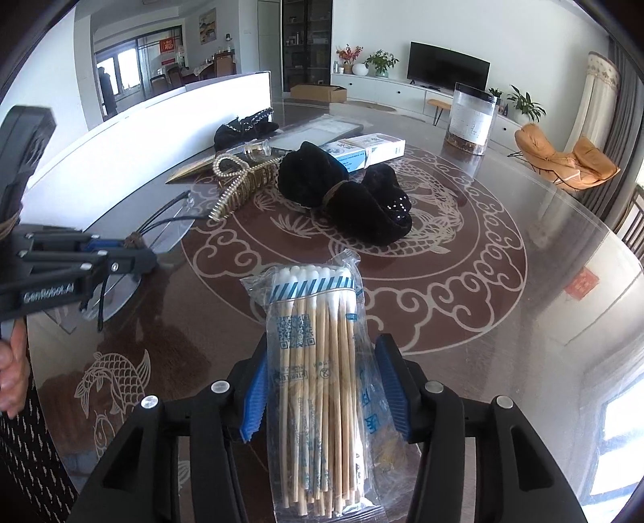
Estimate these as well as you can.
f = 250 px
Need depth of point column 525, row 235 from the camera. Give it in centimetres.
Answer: Around 19.9 centimetres.
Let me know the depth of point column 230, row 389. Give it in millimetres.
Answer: 73 millimetres.
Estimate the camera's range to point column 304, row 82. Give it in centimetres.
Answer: Around 268.0 centimetres.
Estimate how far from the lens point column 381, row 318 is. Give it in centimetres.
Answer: It's 14.0 centimetres away.
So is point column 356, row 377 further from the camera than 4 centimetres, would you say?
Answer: Yep.
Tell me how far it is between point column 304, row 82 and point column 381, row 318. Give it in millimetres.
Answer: Straight line: 3743 millimetres.
